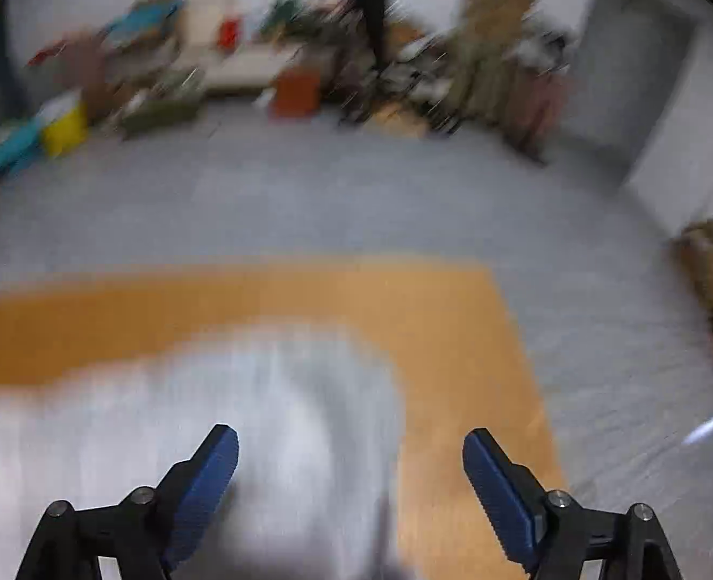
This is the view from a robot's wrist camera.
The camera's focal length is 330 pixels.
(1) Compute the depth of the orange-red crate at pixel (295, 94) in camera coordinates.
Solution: 66.5 in
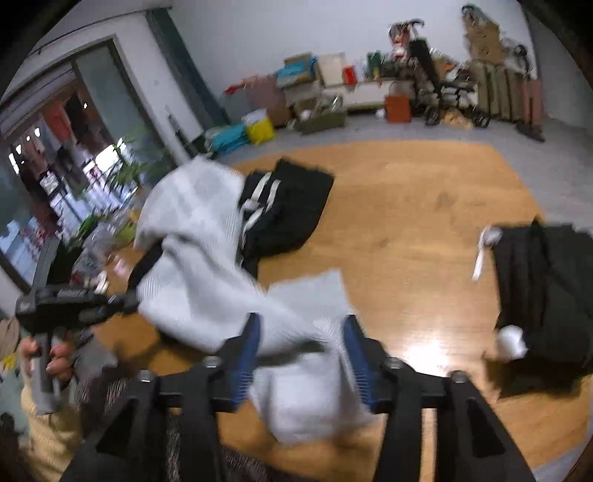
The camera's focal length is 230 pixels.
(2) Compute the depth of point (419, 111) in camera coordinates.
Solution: 66.6 in
